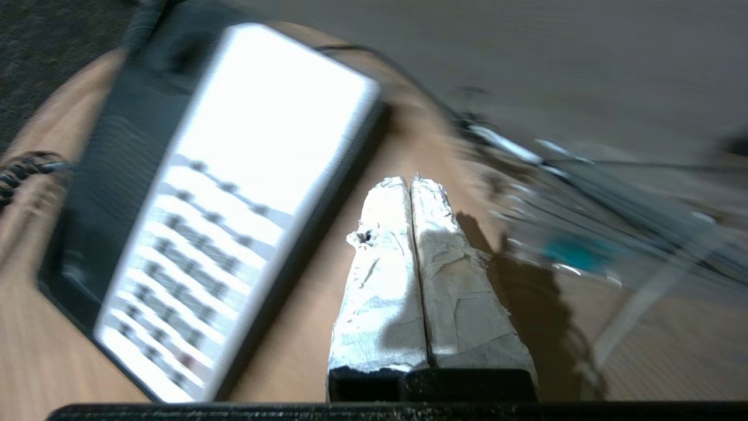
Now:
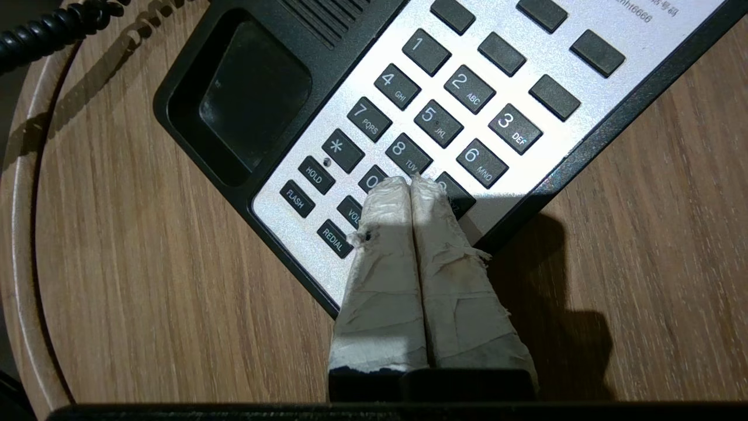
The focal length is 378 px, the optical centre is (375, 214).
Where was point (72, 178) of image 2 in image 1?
out of view
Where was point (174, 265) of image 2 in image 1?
[78, 392]
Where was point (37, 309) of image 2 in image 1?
out of view
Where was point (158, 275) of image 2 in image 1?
[68, 402]
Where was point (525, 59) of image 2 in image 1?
[223, 219]
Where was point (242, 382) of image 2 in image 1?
out of view
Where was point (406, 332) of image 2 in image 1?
on the gripper
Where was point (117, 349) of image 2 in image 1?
out of view
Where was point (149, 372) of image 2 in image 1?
out of view
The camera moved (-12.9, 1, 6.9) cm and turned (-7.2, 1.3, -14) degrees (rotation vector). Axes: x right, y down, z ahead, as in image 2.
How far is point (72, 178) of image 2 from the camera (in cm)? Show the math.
Same point in image 1: out of view, so can't triangulate
Estimated depth: about 21.9 cm
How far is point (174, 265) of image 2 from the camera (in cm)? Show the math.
Same point in image 1: (78, 392)
Lens distortion: small
Without the rotation = (78, 392) rotated by (7.2, -1.3, 14) degrees = (47, 265)
Disparity in x = 47 - 174 = -127 px
Pixels from centre = 47 - 375 = -328 px
Depth = (focal length * move right - pixels from centre * move ahead) / disparity = (378 * (-12.9) - (-328) * 6.9) / (-127) = (-4876.2 - (-2263.2)) / (-127) = -2613 / (-127) = 20.6 cm
